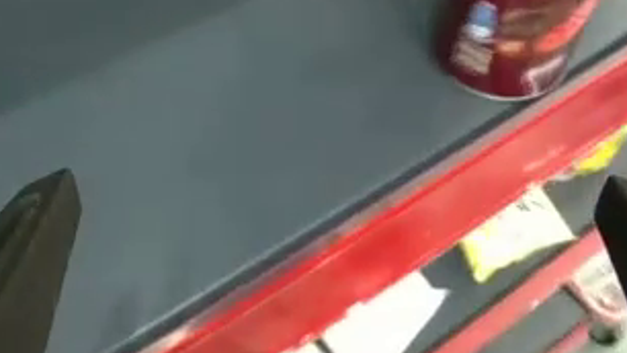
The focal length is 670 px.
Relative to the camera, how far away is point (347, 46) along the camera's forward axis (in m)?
0.35

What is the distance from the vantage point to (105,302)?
0.26 m

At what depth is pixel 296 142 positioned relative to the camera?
0.31 m

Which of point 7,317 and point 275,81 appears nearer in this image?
point 7,317

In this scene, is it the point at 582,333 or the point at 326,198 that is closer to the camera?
the point at 326,198

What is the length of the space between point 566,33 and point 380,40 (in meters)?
0.09

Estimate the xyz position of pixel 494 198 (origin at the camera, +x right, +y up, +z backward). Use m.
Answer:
(0.087, -0.011, -0.330)

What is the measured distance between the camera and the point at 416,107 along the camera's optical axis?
328 millimetres

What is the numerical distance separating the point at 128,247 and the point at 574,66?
233 mm

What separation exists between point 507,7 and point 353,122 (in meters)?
0.08

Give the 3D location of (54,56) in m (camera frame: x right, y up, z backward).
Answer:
(-0.133, 0.061, -0.344)

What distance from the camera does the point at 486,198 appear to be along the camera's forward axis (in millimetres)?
326

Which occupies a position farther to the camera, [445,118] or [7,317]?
[445,118]

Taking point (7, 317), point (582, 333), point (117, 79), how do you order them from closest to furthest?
point (7, 317) < point (117, 79) < point (582, 333)

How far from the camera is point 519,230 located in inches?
29.55

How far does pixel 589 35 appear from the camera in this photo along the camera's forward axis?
14.08 inches

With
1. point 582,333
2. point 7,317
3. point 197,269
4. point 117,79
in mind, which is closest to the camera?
point 7,317

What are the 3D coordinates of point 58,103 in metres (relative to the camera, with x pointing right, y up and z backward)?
(-0.124, 0.035, -0.325)

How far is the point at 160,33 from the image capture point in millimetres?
356

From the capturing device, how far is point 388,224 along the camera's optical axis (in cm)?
29.5

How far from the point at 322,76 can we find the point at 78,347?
0.564 feet

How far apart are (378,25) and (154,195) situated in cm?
15.1

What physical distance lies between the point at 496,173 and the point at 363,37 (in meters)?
0.10
